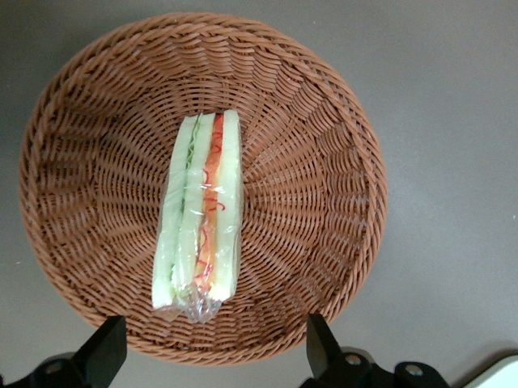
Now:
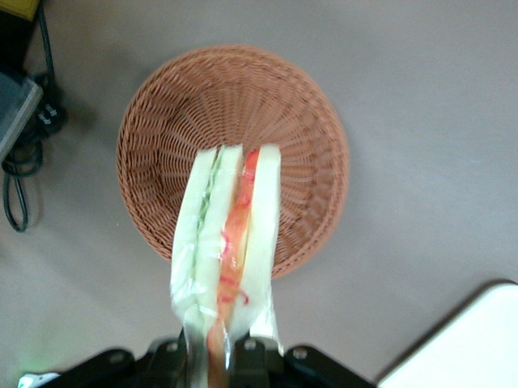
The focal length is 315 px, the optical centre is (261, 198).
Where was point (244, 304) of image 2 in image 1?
moved
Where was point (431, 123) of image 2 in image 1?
[474, 165]
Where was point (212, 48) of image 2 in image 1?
[204, 17]
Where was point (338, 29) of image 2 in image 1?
[380, 23]
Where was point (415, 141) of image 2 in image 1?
[452, 185]
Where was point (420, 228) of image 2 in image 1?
[440, 289]
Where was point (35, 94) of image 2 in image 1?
out of view
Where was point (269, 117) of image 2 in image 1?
[271, 133]
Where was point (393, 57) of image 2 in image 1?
[444, 74]
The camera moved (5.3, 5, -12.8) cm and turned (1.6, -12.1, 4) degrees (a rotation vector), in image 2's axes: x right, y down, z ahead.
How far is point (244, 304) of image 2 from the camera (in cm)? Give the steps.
Match in image 1: it moved, so can't triangulate
Estimated depth ≈ 13.6 cm
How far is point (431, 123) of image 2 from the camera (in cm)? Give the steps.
Match in image 1: (474, 165)
Lens distortion: small
Without the rotation = (474, 165) rotated by (-1.6, 12.1, -4) degrees = (585, 148)
Disparity in x = 585 - 431 = 154 px
Pixels from centre = 585 - 261 = 324 px
Depth = (focal length · move right - pixels from centre · move ahead) / disparity = (315 · 5.3 - 324 · (-12.8)) / 154 = (1669.5 - (-4147.2)) / 154 = 5816.7 / 154 = 37.8 cm
